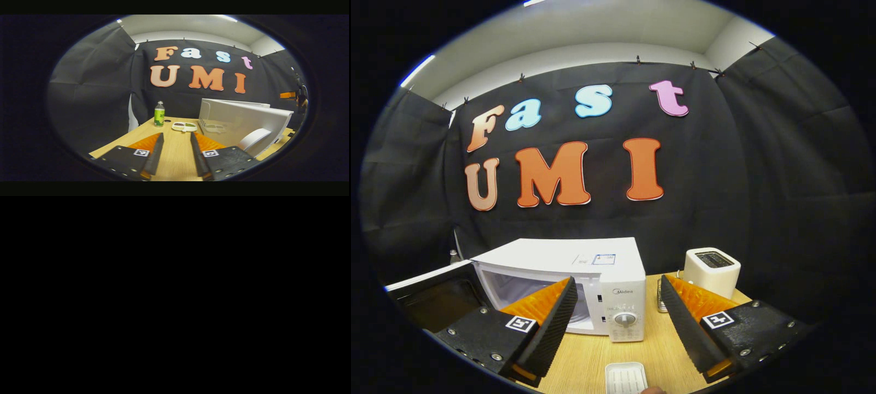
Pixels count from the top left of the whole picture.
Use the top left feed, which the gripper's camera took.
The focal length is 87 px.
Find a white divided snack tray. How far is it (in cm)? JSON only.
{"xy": [184, 126], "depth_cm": 57.3}
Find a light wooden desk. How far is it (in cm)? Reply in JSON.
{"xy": [174, 152], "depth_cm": 27.5}
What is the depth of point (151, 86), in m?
0.96
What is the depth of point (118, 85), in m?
0.79
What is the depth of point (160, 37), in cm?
100.4
